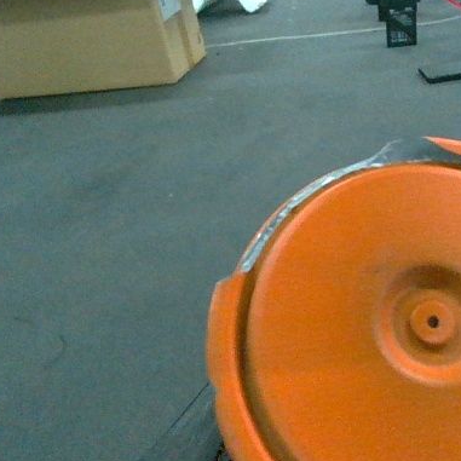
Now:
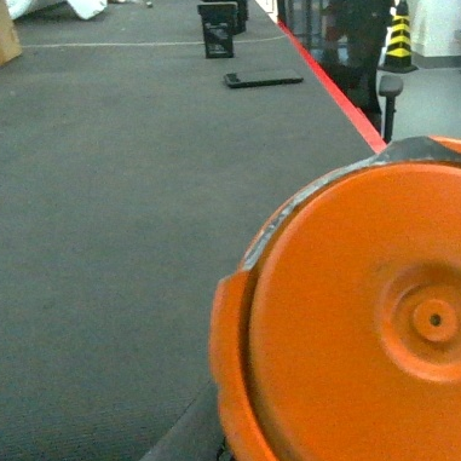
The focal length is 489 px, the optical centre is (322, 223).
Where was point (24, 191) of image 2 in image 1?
[258, 216]
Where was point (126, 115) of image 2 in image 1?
[329, 120]
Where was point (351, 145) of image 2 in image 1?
out of view
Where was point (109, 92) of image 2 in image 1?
[302, 93]
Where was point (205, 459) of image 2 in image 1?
on the gripper
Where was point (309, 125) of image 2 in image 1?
out of view
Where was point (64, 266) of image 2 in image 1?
hidden
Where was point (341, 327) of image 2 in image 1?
moved
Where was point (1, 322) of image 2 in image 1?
hidden
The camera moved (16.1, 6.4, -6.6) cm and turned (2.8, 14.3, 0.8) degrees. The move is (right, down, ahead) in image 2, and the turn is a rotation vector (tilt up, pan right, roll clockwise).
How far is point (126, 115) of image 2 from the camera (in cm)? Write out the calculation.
Same point in image 1: (329, 120)
Lens distortion: small
With the camera's turn undone = (329, 120) rotated by (-2.8, -14.3, -0.8) degrees = (204, 143)
Parallax in x = 204 - 126 = 78 px
Pixels from centre = 204 - 322 = -118 px
Depth = (focal length * move right - pixels from centre * move ahead) / parallax = (489 * 16.1 - (-118) * (-6.6)) / 78 = (7872.9 - 778.8) / 78 = 7094.1 / 78 = 91.0 cm
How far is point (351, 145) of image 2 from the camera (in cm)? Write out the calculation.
Same point in image 1: out of view, so can't triangulate
Depth ~ 78.2 cm
